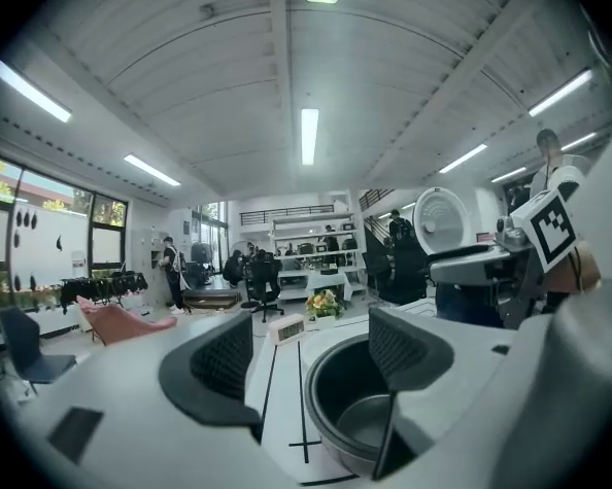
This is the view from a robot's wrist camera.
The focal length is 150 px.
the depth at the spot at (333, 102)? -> 150.8 centimetres
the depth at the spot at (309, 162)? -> 235.8 centimetres
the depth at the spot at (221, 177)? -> 308.2 centimetres
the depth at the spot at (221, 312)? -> 282.7 centimetres
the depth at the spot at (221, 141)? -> 198.5 centimetres
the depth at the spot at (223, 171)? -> 285.4 centimetres
